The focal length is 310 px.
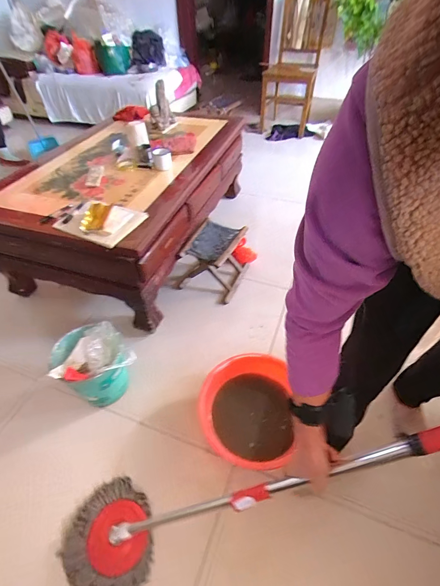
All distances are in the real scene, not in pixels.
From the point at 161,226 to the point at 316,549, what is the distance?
1.31 meters

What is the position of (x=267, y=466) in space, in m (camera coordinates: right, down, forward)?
(0.141, 0.517, 0.911)

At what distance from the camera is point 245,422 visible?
102.8cm

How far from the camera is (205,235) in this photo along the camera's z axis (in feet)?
4.75

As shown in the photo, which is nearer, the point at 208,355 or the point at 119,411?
the point at 119,411

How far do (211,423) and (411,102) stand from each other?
1.02 metres

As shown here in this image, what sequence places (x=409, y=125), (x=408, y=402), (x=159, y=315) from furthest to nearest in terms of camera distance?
(x=159, y=315)
(x=408, y=402)
(x=409, y=125)

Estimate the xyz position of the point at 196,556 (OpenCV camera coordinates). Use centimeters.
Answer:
(-6.6, 75.3, 87.6)

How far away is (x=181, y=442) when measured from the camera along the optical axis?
3.358 feet

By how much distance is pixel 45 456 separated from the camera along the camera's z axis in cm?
105.5

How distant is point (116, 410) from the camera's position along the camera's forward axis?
3.654ft

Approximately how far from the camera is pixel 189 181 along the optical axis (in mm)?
1332

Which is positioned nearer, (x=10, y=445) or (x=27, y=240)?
(x=10, y=445)

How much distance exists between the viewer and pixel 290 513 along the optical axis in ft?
3.75

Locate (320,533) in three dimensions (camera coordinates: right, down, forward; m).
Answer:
(0.373, 0.892, 1.135)

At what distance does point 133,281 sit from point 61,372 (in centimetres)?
37.8

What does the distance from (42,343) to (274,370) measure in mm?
959

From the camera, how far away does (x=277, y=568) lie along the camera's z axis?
108.9cm

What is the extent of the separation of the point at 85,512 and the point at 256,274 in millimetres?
1151

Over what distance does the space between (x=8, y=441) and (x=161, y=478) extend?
0.56 metres

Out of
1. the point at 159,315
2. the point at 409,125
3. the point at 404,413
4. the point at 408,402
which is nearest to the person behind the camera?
the point at 409,125

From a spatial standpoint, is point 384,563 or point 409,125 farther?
point 384,563

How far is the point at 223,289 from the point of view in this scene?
155.1 cm
